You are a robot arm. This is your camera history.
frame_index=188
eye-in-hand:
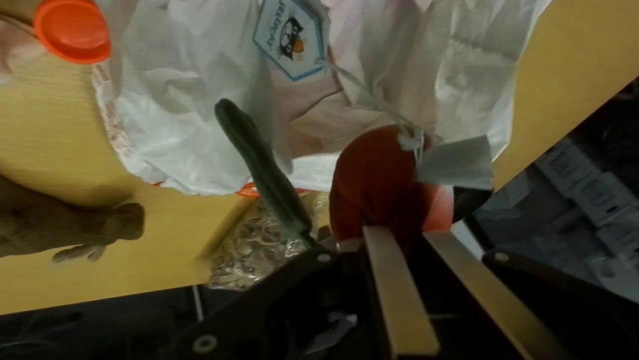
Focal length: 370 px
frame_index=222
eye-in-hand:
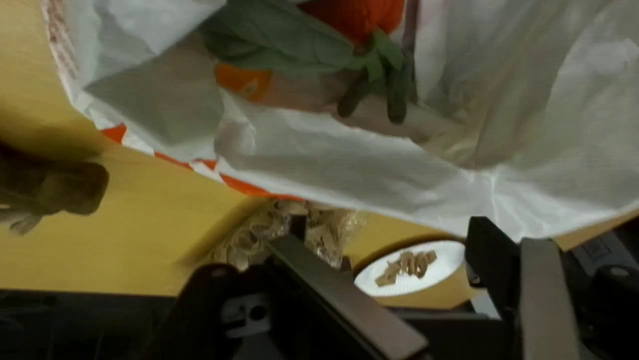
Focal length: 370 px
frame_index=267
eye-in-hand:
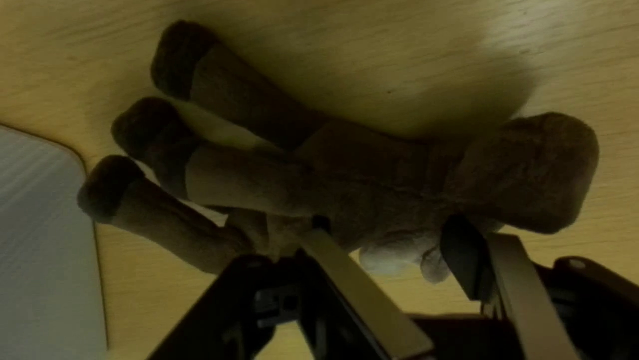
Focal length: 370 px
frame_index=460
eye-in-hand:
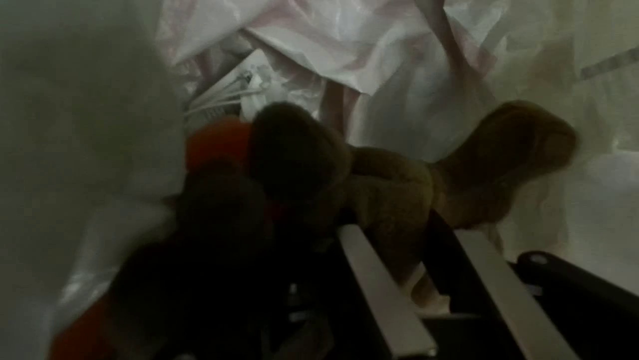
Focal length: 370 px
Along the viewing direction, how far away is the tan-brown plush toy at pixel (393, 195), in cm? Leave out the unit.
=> 12.9
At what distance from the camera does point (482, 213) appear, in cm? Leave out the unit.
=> 14.6
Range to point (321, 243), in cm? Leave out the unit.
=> 11.9
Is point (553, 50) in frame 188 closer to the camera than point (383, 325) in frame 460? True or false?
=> false
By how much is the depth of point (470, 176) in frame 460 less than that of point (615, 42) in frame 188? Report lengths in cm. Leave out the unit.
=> 46.9
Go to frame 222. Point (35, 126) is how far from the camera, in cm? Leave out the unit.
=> 30.3
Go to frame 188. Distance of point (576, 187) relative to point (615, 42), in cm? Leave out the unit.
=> 196.9
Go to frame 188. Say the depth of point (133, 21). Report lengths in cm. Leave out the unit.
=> 20.5
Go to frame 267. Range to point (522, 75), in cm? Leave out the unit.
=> 15.7
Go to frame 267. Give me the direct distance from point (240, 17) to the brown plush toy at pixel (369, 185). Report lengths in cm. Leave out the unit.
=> 9.0
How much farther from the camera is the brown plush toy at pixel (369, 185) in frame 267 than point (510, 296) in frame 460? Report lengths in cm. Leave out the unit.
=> 6.6
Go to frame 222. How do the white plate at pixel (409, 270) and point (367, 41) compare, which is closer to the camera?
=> point (367, 41)
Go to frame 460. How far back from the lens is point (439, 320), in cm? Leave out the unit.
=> 9.3
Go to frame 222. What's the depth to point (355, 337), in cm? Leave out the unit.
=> 7.9
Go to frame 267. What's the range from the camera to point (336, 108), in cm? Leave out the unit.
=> 17.7
